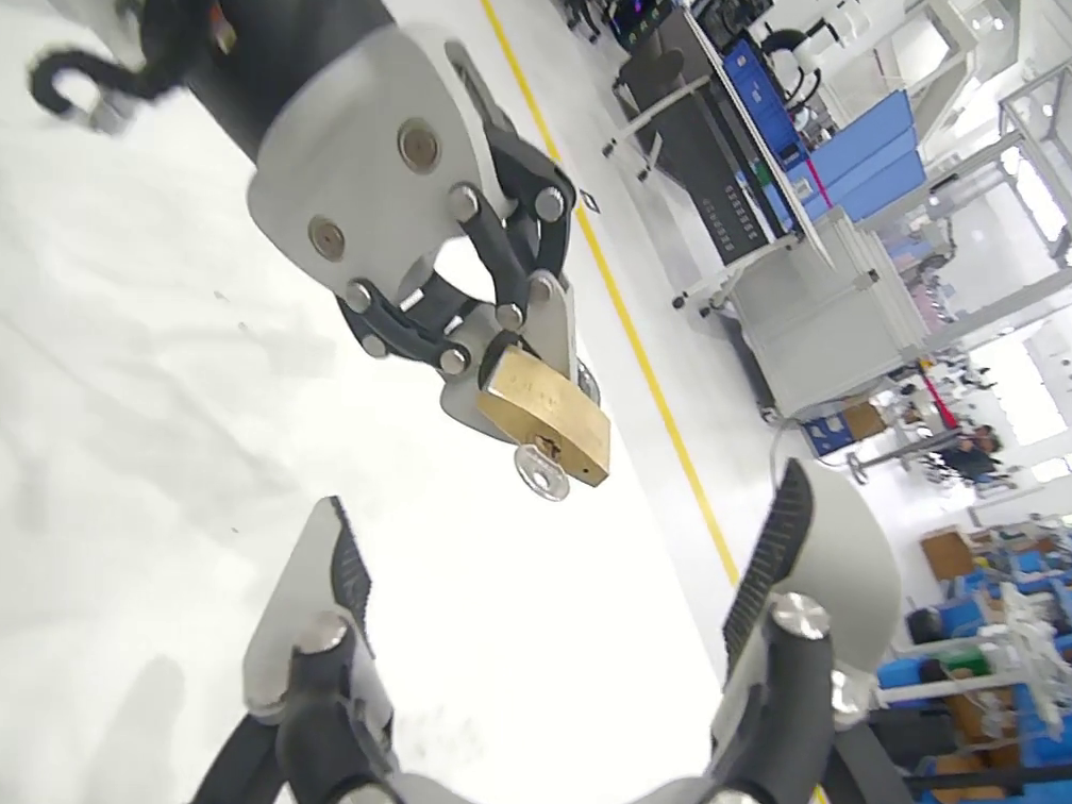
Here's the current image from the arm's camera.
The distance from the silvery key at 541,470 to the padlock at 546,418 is 2.0 cm.
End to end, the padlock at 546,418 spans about 4.7 cm.
